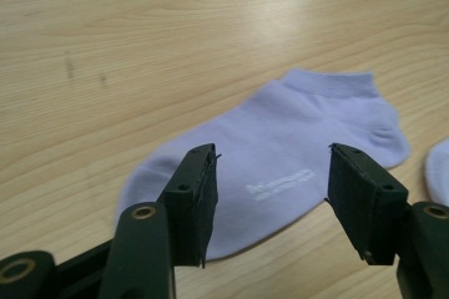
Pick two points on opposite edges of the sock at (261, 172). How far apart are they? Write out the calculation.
Physical size ~ 8.1 cm
Endpoints: (228, 112), (290, 222)
Size in the image = sqrt((290 - 228)**2 + (222 - 112)**2) = 126 px
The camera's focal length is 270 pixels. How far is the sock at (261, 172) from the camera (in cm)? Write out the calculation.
Depth = focal length * physical size / size in the image = 270 * 8.1 / 126 = 17.4 cm
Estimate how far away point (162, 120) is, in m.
0.179
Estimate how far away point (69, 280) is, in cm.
6.1
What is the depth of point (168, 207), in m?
0.071
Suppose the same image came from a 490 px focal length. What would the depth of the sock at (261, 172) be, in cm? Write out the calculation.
Depth = focal length * physical size / size in the image = 490 * 8.1 / 126 = 31.5 cm
